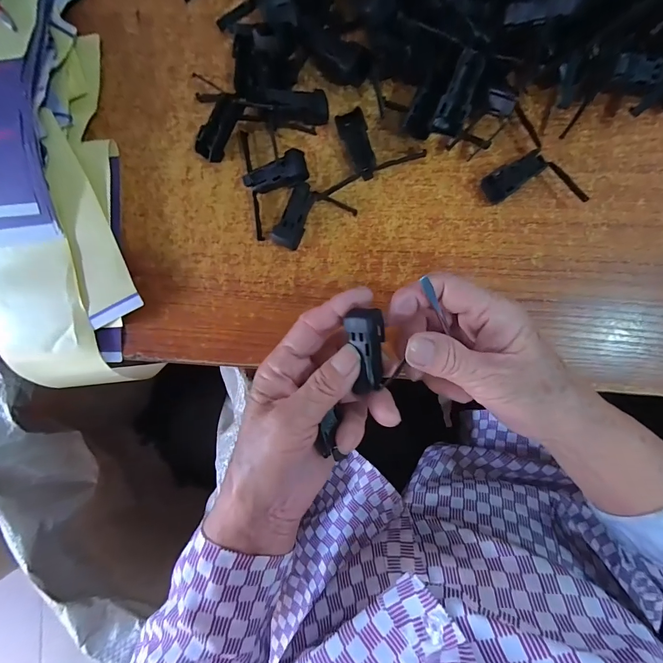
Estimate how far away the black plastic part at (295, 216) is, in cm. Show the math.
Opposite edges: (308, 183), (278, 245)
Physical span ≈ 5.3 cm
Span in pixels = √((308 - 278)² + (245 - 183)²) = 69 px
Focal length ≈ 360 px
Depth = focal length · physical span / span in pixels = 360 · 5.3 / 69 = 27.7 cm
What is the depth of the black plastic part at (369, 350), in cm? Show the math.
Opposite edges: (361, 308), (373, 391)
Physical span ≈ 4.9 cm
Span in pixels = √((373 - 361)² + (391 - 308)²) = 84 px
Depth = focal length · physical span / span in pixels = 360 · 4.9 / 84 = 21.0 cm
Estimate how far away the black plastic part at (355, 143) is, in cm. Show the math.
Opposite edges: (346, 113), (369, 179)
Physical span ≈ 5.3 cm
Span in pixels = √((369 - 346)² + (179 - 113)²) = 70 px
Depth = focal length · physical span / span in pixels = 360 · 5.3 / 70 = 27.3 cm
